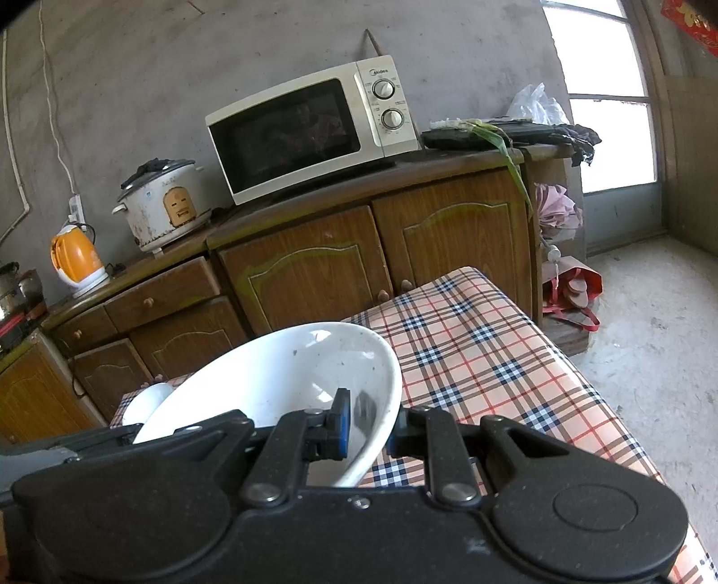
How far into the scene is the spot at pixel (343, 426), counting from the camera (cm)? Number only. 10.2
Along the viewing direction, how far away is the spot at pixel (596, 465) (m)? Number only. 0.056
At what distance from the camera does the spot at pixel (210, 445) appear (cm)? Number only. 8.0
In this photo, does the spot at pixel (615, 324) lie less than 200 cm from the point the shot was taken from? Yes.
